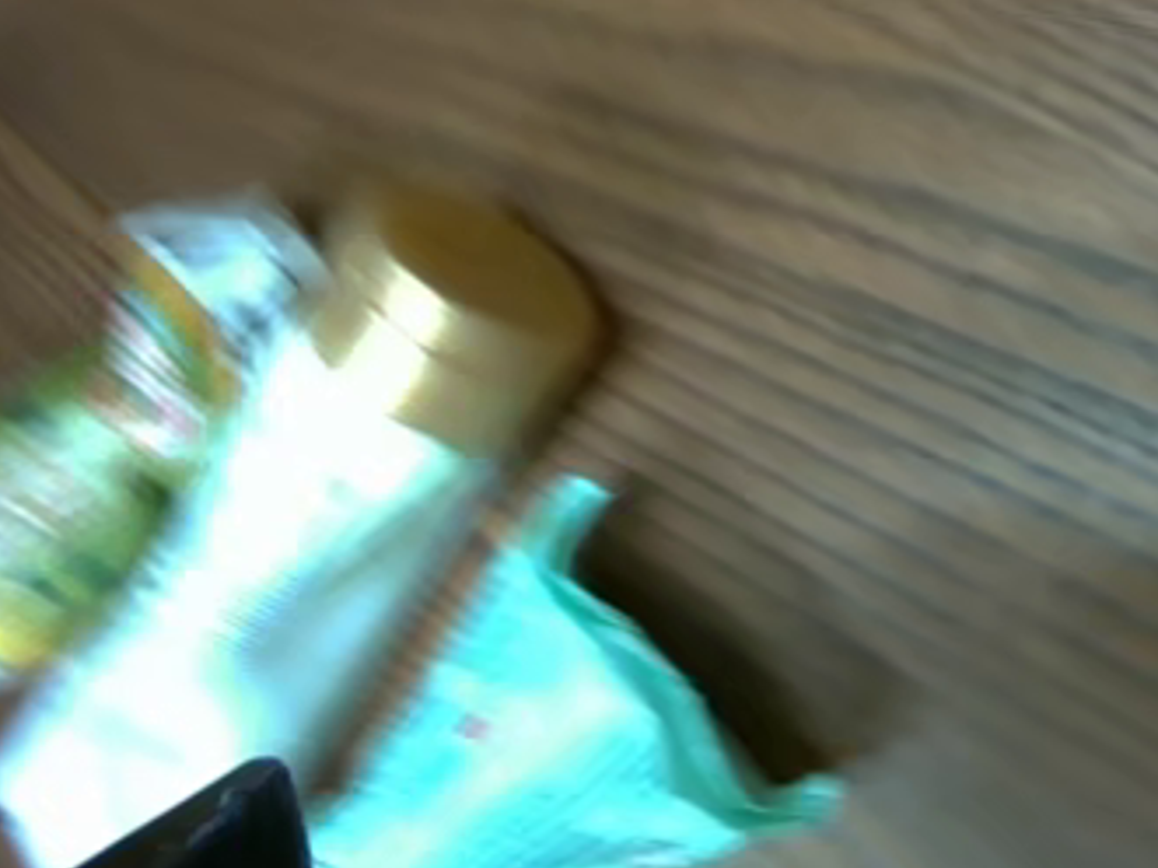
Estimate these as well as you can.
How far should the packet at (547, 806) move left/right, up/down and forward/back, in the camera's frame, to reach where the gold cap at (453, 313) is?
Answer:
0.6 inches left / 3.4 inches up / 0.2 inches back
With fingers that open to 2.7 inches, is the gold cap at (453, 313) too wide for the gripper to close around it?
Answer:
no
